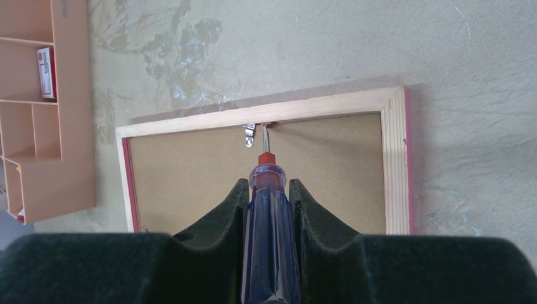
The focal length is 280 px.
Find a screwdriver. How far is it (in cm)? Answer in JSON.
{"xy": [271, 275], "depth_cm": 9.6}
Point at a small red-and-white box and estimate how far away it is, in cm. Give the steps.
Location: (45, 53)
Opposite edges: (45, 48), (49, 97)
Size in the image = √((49 − 45)² + (97 − 48)²) = 49 px
Real size ≈ 6.8 cm
Depth = focal length × real size / size in the image = 280 × 6.8 / 49 = 38.9 cm
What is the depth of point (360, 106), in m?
0.20
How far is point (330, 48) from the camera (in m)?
0.20
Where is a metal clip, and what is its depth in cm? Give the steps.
Location: (251, 126)
Opposite edges: (250, 123), (250, 147)
Size in the image = 147 − 123 = 24 px
Real size ≈ 2.1 cm
Depth = focal length × real size / size in the image = 280 × 2.1 / 24 = 24.5 cm
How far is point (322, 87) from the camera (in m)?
0.21
